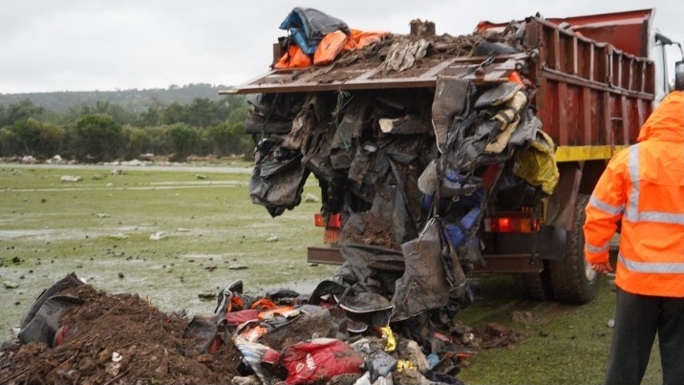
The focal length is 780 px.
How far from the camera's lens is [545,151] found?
5977 millimetres

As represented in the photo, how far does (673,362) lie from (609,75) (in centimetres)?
478

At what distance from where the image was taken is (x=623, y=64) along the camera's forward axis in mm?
8773

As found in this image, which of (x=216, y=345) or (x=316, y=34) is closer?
(x=216, y=345)

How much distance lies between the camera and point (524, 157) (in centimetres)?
611

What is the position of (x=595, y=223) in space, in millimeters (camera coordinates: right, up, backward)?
(1334, -161, -4109)

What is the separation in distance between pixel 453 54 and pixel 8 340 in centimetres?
419

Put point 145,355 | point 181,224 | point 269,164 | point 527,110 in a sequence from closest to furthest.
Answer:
1. point 145,355
2. point 527,110
3. point 269,164
4. point 181,224

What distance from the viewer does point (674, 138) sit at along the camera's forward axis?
155 inches

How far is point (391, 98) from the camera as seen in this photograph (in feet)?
21.3

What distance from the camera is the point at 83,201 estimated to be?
18.0m

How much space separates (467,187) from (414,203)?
2.48 feet

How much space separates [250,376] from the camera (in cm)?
481

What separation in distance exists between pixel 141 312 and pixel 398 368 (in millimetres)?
1844

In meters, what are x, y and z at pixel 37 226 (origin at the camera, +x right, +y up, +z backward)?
(-5.21, -0.59, -13.39)

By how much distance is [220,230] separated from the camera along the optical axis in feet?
41.2

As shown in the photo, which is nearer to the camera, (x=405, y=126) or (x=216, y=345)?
(x=216, y=345)

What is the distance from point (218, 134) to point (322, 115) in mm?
35086

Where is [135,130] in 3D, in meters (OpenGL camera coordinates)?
(-11.39, 3.42, -43.03)

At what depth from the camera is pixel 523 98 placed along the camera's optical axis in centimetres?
571

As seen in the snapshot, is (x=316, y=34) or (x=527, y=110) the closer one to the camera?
(x=527, y=110)

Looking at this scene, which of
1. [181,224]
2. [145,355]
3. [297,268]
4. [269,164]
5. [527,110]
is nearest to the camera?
[145,355]

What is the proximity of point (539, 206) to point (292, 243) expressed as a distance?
5146mm
